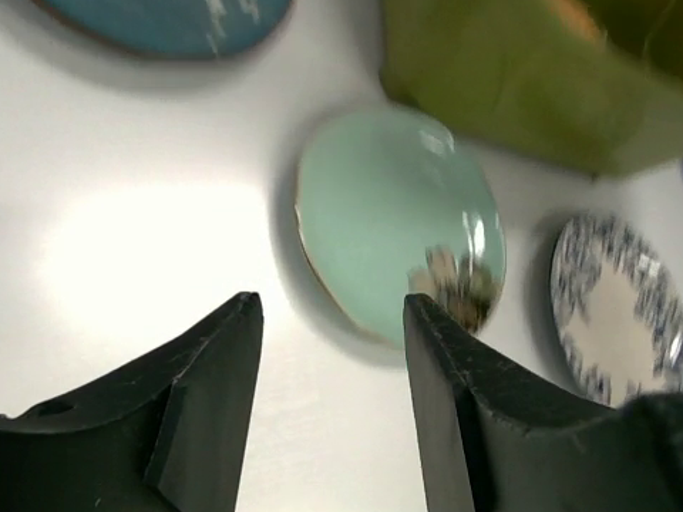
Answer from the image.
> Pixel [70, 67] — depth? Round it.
The camera is 33 cm from pixel [70, 67].
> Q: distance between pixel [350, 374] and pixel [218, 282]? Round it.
roughly 11 cm
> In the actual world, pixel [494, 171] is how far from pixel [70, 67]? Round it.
Roughly 36 cm in a straight line.
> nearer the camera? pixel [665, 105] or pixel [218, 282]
Pixel [218, 282], I think.
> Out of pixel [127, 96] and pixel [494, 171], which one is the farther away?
It would be pixel [494, 171].
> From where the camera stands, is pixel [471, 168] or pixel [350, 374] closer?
That's pixel [350, 374].
